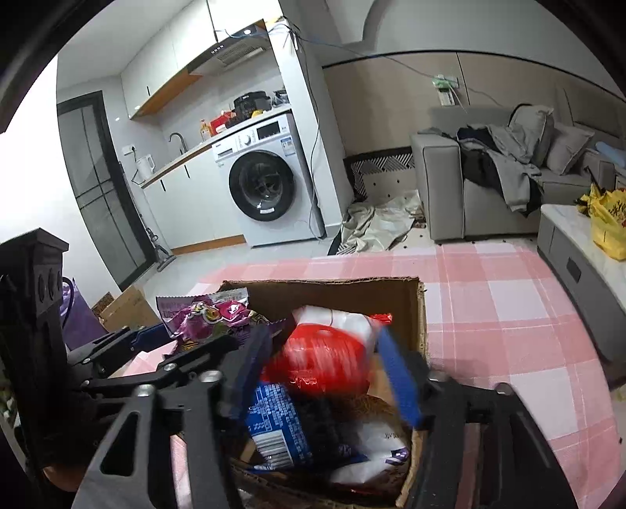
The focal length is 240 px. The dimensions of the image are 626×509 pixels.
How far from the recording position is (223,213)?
6.983ft

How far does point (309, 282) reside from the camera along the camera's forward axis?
0.23m

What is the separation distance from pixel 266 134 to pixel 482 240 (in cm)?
168.5

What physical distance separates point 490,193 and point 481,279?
113.9 cm

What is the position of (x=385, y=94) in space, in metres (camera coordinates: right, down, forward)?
(0.600, -1.696, 1.813)

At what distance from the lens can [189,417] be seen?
0.176 feet

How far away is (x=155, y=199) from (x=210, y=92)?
137.5 cm

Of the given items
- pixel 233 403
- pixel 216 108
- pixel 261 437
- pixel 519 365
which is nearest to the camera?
pixel 233 403

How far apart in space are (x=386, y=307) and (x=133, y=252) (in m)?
3.01

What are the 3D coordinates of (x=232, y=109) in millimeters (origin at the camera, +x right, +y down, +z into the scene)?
(-949, -1661, 1939)

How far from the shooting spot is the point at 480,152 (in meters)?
1.06

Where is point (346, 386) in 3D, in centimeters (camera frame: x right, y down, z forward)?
(1.2, 6.3, 11.9)

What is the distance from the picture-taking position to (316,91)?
1.55 metres

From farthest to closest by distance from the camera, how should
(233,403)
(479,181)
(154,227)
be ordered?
(154,227) > (479,181) > (233,403)

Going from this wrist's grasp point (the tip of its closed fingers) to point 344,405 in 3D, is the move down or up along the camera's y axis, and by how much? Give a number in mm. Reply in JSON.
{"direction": "down", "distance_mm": 54}

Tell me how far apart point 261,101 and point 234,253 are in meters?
1.45

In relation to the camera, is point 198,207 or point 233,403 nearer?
point 233,403

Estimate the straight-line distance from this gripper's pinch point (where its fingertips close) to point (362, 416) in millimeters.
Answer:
66

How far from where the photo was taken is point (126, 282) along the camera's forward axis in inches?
81.39

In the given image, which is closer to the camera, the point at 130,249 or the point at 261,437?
the point at 261,437

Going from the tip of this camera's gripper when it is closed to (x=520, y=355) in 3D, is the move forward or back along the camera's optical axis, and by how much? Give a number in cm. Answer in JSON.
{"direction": "forward", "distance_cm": 7.6}

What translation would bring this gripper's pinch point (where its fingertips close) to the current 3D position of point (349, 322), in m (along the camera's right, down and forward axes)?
(0.014, -0.006, 0.011)

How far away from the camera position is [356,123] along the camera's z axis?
2.06 m

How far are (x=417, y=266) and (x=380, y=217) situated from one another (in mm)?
1635

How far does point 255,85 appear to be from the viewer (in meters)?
1.76

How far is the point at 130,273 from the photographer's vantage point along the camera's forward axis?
6.938 ft

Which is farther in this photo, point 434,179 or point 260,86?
point 260,86
